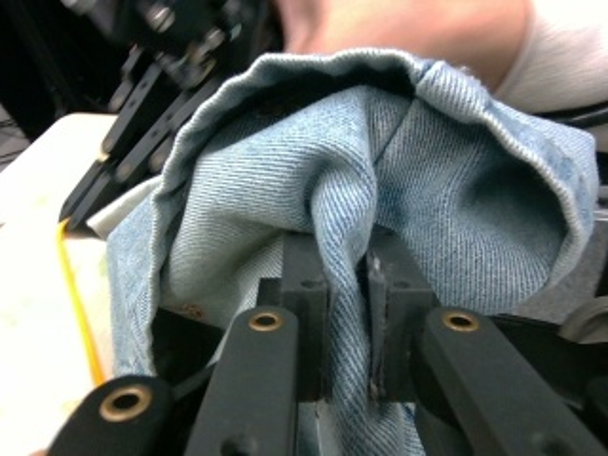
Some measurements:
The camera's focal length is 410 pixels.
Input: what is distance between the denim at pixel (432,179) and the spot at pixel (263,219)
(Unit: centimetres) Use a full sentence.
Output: The 3D distance between the denim at pixel (432,179) and the spot at pixel (263,219) comes to 4.2 centimeters.
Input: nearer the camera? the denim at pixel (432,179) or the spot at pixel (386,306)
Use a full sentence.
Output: Comparing the denim at pixel (432,179) and the spot at pixel (386,306), the smaller distance from the camera belongs to the spot at pixel (386,306).
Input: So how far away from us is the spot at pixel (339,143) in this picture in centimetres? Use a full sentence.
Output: In this image, the depth of the spot at pixel (339,143) is roughly 8.6 centimeters.
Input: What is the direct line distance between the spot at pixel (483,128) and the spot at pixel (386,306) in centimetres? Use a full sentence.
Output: The spot at pixel (483,128) and the spot at pixel (386,306) are 4.8 centimeters apart.
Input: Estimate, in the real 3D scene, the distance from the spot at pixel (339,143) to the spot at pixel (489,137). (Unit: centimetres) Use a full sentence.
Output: The Euclidean distance from the spot at pixel (339,143) to the spot at pixel (489,137) measures 3.6 centimeters.
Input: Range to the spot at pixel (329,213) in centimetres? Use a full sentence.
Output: The distance between the lens and the spot at pixel (329,213) is 8.8 centimeters.
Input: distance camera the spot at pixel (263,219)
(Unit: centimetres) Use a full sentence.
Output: Seen from the camera, the spot at pixel (263,219) lies at a depth of 9.3 centimeters.
